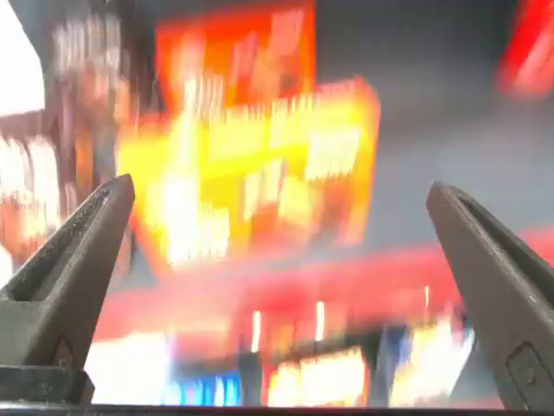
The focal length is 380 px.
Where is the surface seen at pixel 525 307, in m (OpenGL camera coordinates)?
(0.051, -0.020, -0.080)

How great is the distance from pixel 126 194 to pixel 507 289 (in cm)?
10.1

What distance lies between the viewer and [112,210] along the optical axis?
10.1cm

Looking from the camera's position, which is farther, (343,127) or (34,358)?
(343,127)

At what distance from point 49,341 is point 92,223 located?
0.107 feet

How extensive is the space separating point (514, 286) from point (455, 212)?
29 millimetres

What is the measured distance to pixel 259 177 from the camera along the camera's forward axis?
0.245 metres

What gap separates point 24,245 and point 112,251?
0.713 ft

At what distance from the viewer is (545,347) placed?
0.243 ft

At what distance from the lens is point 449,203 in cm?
11.1

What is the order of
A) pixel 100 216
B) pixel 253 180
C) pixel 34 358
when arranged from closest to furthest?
pixel 34 358, pixel 100 216, pixel 253 180

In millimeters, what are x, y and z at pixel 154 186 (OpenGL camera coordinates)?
(-78, 13, -231)

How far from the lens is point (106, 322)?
0.265m

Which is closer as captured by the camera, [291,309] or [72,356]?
[72,356]

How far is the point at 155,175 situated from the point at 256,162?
0.064 metres

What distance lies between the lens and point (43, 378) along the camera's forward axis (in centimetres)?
5.7

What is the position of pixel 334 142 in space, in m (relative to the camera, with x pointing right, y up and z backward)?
(0.036, 0.042, -0.247)

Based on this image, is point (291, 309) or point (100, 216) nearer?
point (100, 216)

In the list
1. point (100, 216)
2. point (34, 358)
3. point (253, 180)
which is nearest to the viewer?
point (34, 358)

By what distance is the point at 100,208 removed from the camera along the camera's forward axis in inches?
3.83

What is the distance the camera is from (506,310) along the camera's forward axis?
0.085 meters

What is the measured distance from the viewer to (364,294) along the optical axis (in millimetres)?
267
